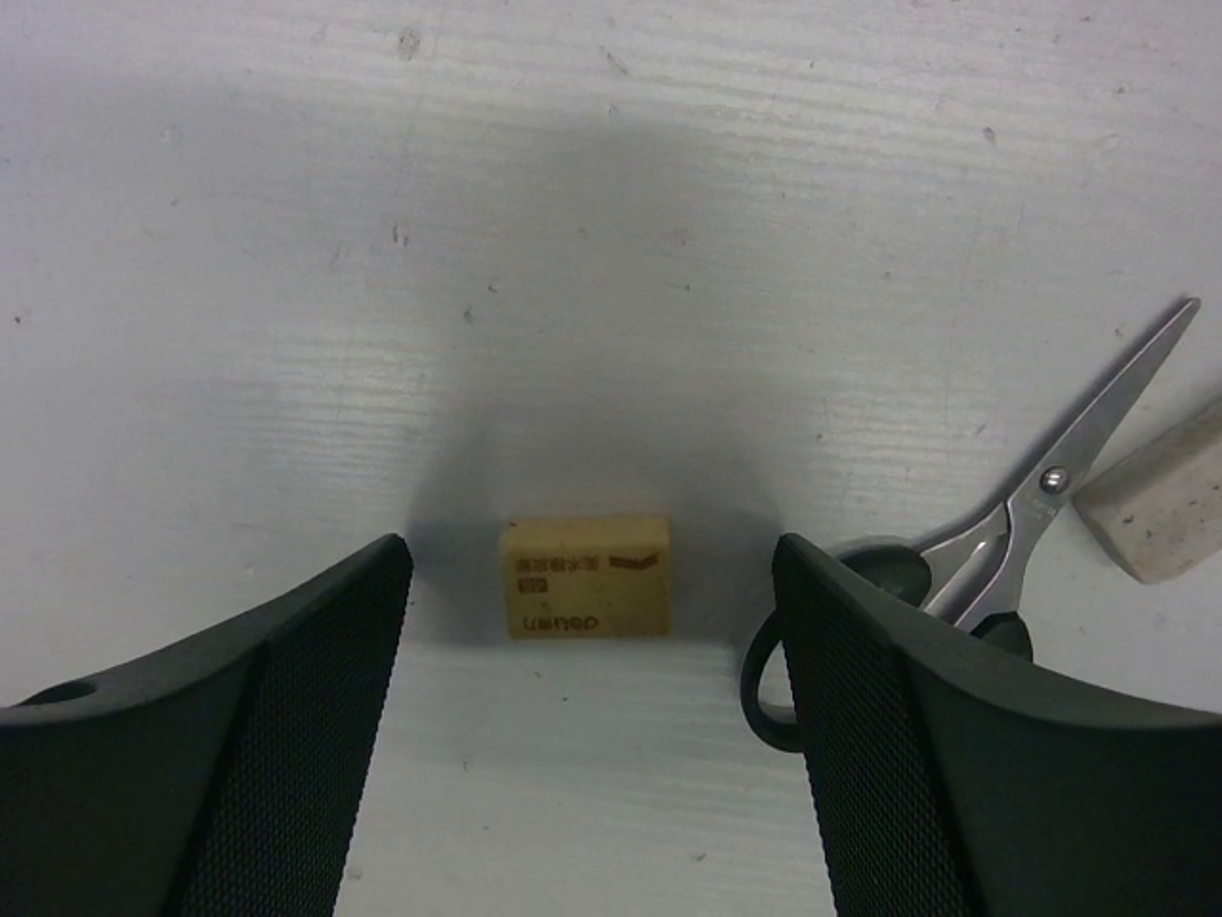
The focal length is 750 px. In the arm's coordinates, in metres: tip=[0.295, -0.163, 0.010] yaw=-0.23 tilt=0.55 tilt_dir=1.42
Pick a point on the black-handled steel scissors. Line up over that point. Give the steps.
Black-handled steel scissors: pixel (1039, 488)
Going straight down, the gripper lands at: (581, 587)
Offset right in the picture ≈ 0.089 m
Offset up in the picture ≈ 0.021 m
Picture right, in the arm's axes = (cos(yaw), sin(yaw)) = (cos(-0.23), sin(-0.23)) = (0.974, -0.228)
Picture up, in the arm's axes = (-sin(yaw), cos(yaw)) = (0.228, 0.974)
Move = offset right * picture right + offset up * picture up = 0.089 * (0.974, -0.228) + 0.021 * (0.228, 0.974) = (0.091, 0.000) m
Goal = tip + move = (0.295, -0.163) + (0.091, 0.000) = (0.386, -0.163) m
Distance to move = sqrt(0.091^2 + 0.000^2) = 0.091 m
Lined up to begin with (within 0.02 m)? 0.091 >= 0.02, so no
